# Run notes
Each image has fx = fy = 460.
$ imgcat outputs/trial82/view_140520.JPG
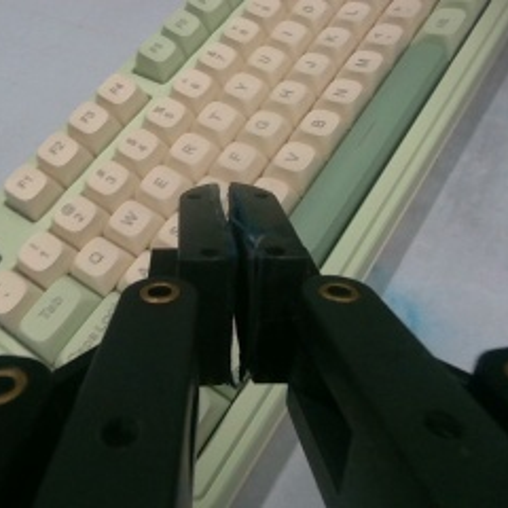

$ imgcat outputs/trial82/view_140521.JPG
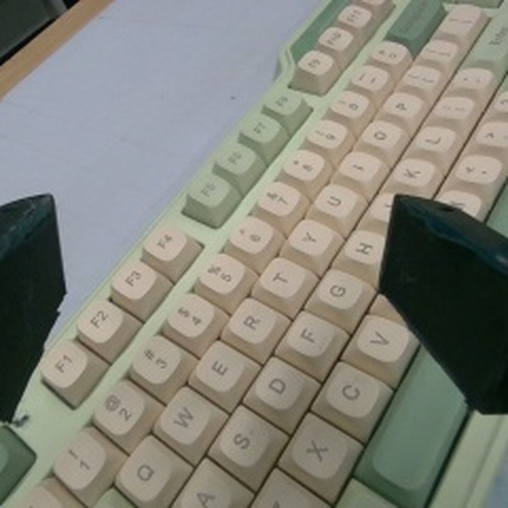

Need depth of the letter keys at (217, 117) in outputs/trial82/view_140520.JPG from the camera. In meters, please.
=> 0.186 m
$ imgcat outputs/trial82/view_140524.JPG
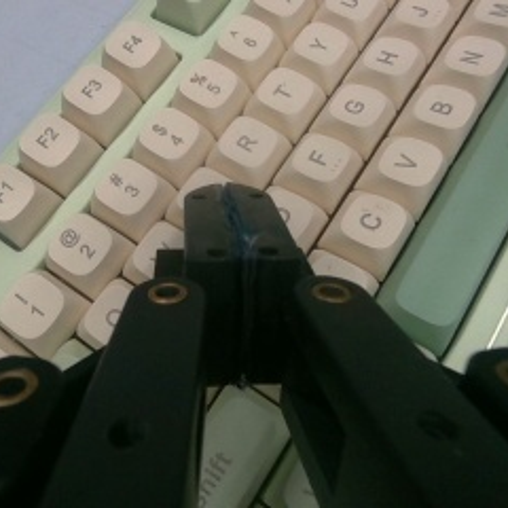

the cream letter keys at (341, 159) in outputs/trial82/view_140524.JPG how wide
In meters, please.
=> 0.016 m
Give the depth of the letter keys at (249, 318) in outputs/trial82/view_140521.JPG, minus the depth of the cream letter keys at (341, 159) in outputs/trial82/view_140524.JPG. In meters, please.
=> 0.038 m
